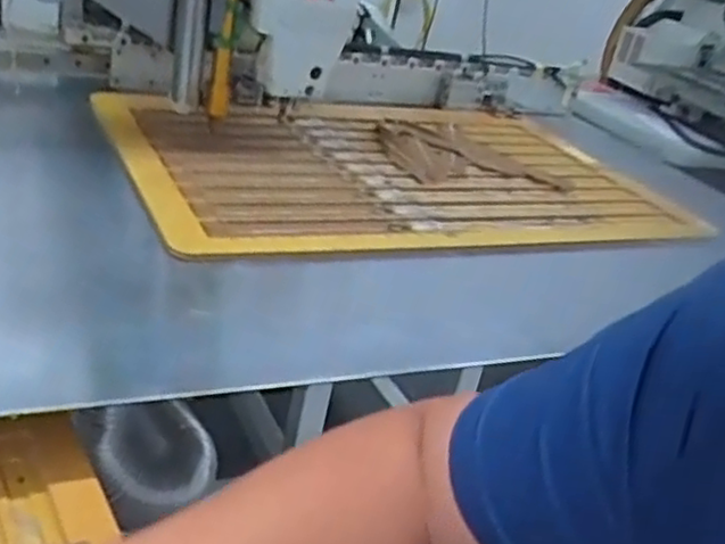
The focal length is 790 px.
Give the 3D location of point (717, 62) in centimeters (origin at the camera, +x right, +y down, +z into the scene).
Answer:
(92.4, -54.7, 211.1)

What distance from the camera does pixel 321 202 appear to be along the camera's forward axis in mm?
847

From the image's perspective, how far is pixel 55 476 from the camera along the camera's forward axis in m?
0.503

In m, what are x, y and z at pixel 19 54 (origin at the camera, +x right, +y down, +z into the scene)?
(-0.447, -0.284, 1.015)

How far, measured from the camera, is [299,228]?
0.770 m

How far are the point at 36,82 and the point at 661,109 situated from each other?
157.6 cm

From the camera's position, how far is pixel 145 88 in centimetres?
106.3

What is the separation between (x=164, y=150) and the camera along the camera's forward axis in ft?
2.873

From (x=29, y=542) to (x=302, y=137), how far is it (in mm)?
658

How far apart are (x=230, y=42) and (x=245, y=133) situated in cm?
14.1

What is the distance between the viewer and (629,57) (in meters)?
2.091

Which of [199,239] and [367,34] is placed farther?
[367,34]

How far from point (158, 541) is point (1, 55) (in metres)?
0.814

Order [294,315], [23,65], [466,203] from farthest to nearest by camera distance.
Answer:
1. [23,65]
2. [466,203]
3. [294,315]

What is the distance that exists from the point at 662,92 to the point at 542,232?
1.404 metres

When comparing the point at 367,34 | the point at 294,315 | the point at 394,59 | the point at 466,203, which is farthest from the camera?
the point at 367,34

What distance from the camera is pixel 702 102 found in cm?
207.5

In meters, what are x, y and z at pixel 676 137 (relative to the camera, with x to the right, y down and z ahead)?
(0.726, -0.312, 1.871)

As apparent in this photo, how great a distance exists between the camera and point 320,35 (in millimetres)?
943

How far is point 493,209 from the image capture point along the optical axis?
35.55 inches

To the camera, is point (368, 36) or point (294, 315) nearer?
point (294, 315)

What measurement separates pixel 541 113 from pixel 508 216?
1.654ft

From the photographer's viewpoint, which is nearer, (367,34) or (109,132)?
(109,132)
